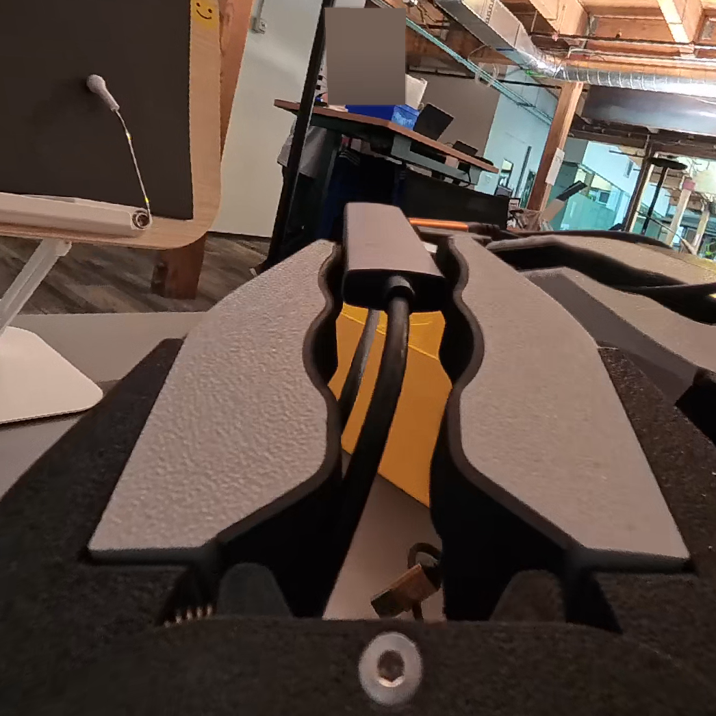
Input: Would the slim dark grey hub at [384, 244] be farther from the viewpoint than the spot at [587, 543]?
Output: yes
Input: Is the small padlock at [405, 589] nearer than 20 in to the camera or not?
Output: yes
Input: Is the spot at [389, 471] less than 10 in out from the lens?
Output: no
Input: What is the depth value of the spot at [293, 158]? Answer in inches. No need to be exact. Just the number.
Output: 80
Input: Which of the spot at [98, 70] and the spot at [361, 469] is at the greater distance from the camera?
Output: spot at [98, 70]
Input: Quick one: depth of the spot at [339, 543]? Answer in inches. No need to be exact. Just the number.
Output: 4
